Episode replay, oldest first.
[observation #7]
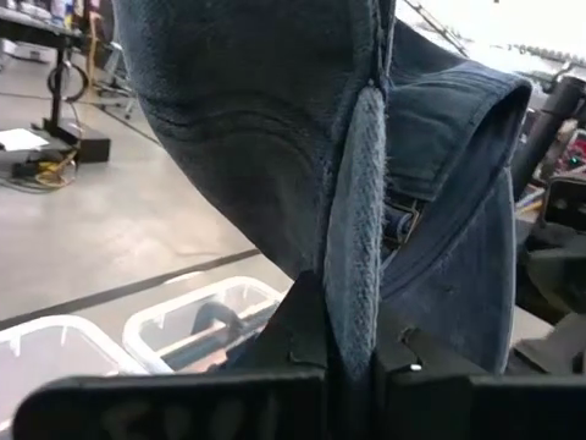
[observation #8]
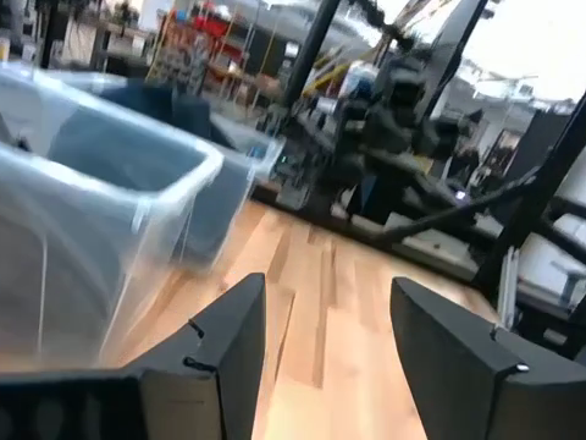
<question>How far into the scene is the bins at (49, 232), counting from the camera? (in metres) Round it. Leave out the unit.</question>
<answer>0.2</answer>
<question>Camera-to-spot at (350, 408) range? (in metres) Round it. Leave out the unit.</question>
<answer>0.3</answer>
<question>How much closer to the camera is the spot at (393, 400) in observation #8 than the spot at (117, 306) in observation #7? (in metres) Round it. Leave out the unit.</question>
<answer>1.5</answer>
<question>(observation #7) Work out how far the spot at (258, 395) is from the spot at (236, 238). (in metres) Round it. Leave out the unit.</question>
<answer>2.8</answer>
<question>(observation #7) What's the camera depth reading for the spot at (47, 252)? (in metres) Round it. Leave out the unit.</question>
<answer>2.0</answer>
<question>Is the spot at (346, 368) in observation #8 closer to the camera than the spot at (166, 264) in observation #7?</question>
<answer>Yes</answer>
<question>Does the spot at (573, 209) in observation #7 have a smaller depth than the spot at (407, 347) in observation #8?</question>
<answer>No</answer>
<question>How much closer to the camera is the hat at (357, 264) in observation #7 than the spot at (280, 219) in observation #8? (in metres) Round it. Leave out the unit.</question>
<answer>0.5</answer>
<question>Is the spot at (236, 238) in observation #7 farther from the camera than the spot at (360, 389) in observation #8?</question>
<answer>Yes</answer>
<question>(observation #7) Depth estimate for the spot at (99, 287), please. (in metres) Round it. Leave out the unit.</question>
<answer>1.9</answer>
